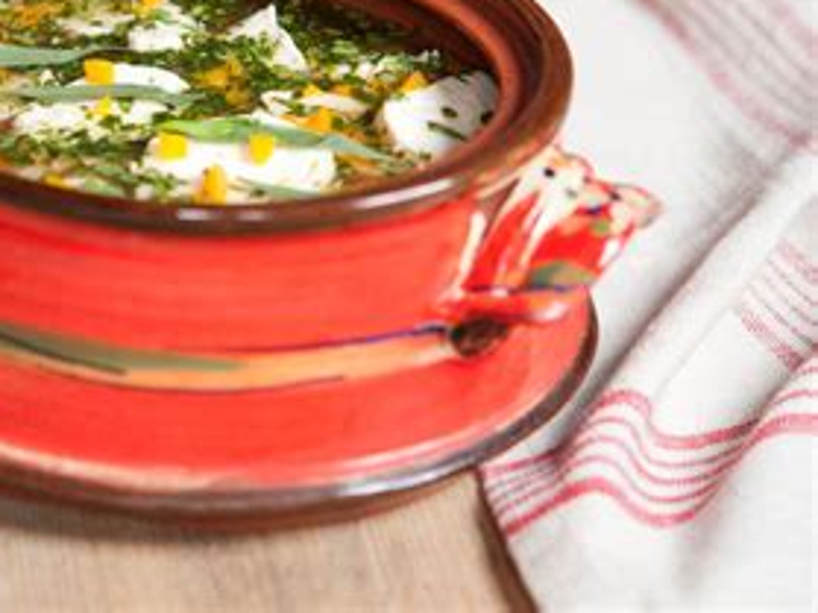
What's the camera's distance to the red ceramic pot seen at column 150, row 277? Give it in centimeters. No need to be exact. 88 cm.
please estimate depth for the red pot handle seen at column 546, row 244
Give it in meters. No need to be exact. 0.91 m.
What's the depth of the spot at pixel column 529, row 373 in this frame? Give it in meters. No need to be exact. 0.94 m.
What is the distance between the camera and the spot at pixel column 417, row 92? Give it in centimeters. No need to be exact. 98 cm.
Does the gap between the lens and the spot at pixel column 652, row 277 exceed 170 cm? No.
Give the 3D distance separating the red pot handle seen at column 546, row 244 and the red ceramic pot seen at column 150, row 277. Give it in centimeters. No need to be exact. 11 cm.
